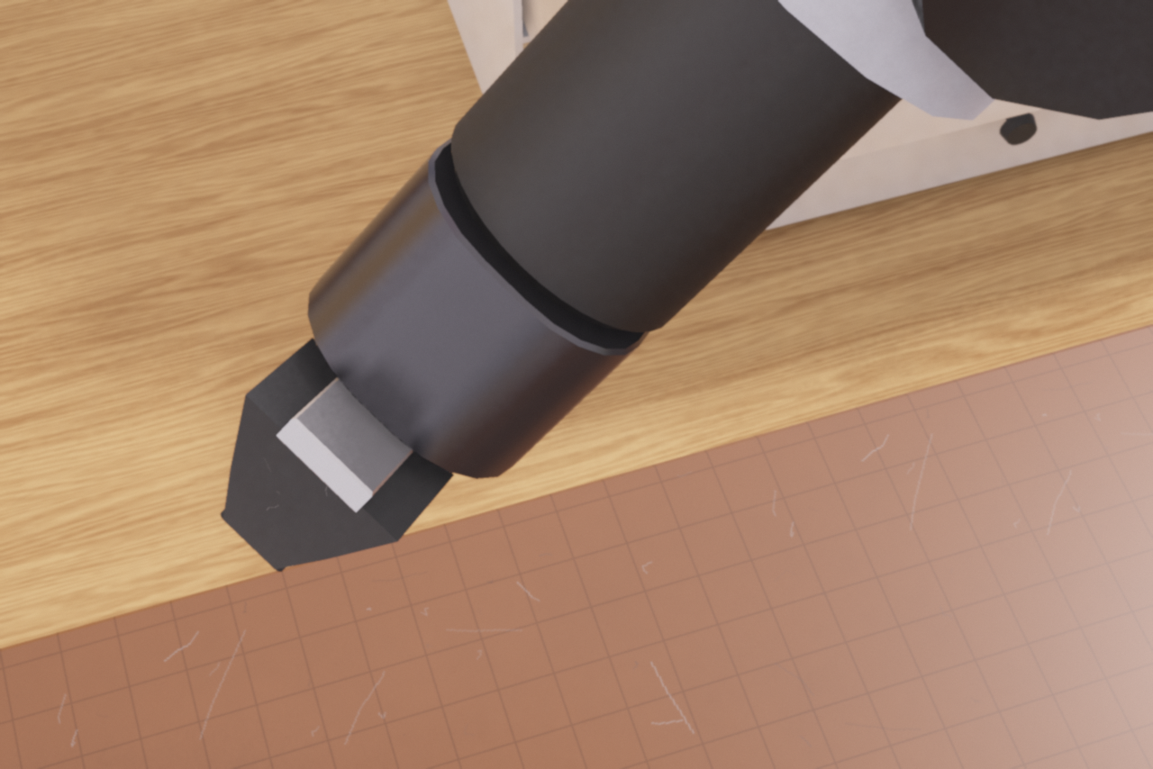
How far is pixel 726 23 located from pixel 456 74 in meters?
1.285

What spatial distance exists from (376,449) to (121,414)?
1093mm

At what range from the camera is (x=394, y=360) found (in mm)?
373

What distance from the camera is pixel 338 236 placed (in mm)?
1512

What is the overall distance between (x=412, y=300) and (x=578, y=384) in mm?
35

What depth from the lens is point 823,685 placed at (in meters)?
0.574

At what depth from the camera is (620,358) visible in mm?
375

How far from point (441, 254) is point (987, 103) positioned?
3.98 inches

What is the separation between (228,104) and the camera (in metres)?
1.582

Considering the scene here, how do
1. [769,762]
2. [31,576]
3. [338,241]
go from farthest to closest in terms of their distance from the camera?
[338,241] → [31,576] → [769,762]

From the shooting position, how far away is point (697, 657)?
0.578m

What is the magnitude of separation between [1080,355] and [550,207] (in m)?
0.325

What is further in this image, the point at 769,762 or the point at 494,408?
the point at 769,762

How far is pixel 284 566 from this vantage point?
16.05 inches

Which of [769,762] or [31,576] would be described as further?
[31,576]

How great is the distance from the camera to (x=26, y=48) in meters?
1.613

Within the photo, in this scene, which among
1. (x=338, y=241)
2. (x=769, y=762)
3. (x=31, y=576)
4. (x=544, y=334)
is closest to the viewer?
(x=544, y=334)

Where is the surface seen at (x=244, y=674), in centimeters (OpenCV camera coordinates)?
(-9.6, 8.4, 57.5)

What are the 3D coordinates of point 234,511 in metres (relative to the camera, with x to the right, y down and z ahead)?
(-0.070, 0.026, 0.404)

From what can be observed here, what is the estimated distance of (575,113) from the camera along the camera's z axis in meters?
0.350

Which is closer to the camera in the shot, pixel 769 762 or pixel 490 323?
pixel 490 323

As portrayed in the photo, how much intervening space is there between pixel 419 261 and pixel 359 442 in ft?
0.118

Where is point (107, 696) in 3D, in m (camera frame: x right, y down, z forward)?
(-0.135, 0.090, 0.572)
